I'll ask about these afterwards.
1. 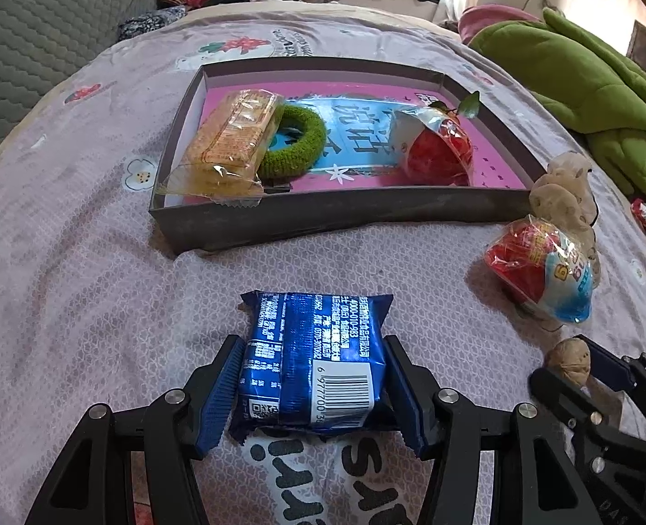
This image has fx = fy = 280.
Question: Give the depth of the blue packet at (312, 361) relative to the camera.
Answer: I'd say 9.6 cm.

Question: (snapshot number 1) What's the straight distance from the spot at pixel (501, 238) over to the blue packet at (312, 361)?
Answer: ~12.2 cm

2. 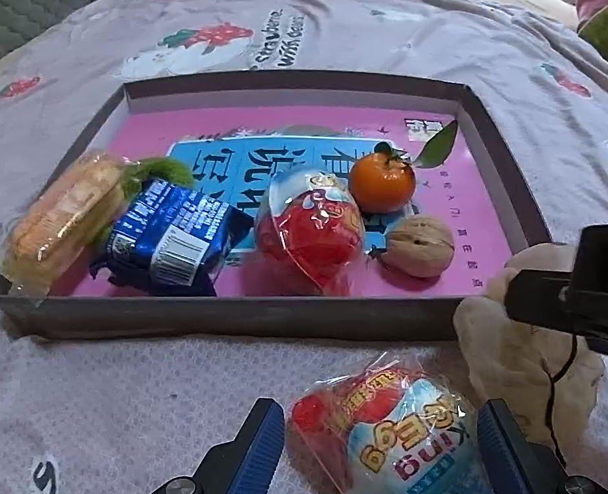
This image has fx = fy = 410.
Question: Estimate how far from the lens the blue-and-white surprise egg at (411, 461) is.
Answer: It's 10.0 cm away.

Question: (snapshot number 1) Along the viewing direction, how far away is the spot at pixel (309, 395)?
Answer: I'd estimate 8.8 cm.

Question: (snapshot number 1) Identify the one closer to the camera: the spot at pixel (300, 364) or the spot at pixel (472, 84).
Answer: The spot at pixel (300, 364) is in front.

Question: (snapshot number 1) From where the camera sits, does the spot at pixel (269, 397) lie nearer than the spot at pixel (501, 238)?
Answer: Yes.

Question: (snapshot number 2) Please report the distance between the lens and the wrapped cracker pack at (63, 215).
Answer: Around 18.6 cm.

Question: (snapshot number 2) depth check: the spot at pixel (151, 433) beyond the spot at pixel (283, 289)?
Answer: No.

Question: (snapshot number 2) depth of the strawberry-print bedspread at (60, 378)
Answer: Maybe 17.3 cm.

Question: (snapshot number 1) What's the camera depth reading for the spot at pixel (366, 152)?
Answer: Roughly 20.1 cm from the viewpoint.

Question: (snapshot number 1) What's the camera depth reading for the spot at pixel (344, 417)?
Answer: That's 8.7 cm.

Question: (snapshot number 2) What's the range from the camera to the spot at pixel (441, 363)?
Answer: Around 17.3 cm.

